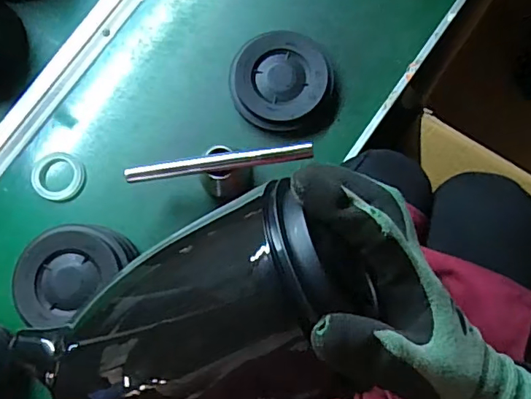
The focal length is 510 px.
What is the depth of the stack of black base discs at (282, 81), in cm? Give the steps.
Opposite edges: (229, 81), (334, 81)
Actual size: about 12.2 cm
Apparent size = 334 - 229 = 105 px
Distance = focal length * actual size / apparent size = 510 * 12.2 / 105 = 59.3 cm
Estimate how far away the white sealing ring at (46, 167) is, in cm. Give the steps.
Opposite edges: (30, 177), (85, 177)
Actual size: about 6.5 cm
Apparent size = 85 - 30 = 55 px
Distance = focal length * actual size / apparent size = 510 * 6.5 / 55 = 60.3 cm
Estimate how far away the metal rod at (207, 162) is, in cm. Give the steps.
Opposite edges: (124, 175), (313, 149)
Actual size: about 20.4 cm
Apparent size = sqrt((313 - 124)^2 + (175 - 149)^2) = 191 px
Distance = focal length * actual size / apparent size = 510 * 20.4 / 191 = 54.5 cm
